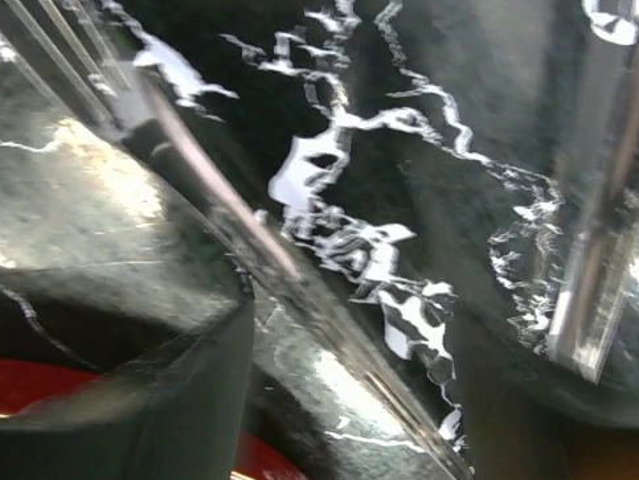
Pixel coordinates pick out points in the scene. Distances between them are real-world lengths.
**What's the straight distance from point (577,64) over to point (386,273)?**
Roughly 7.5 cm.

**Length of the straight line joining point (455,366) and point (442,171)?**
About 5.1 cm.

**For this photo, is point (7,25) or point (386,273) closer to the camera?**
It's point (7,25).

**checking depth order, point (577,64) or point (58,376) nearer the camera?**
point (577,64)

